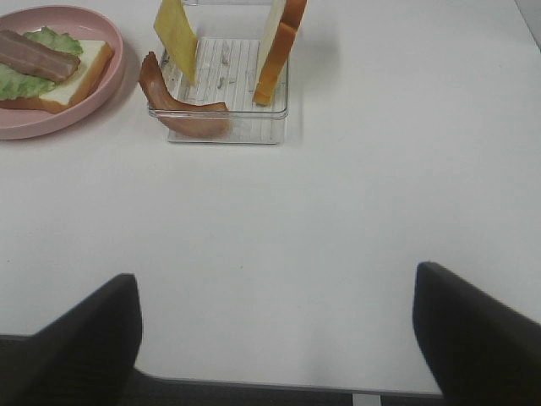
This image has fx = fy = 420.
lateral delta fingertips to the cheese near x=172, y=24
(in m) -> 0.097 m to the left.
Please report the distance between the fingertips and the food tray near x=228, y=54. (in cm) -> 43.9 cm.
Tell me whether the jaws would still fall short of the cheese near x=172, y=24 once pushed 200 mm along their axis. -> Yes.
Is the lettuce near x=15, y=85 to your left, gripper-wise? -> Yes.
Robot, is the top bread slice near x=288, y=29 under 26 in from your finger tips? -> Yes.
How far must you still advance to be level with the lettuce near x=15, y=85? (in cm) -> 35.3 cm.
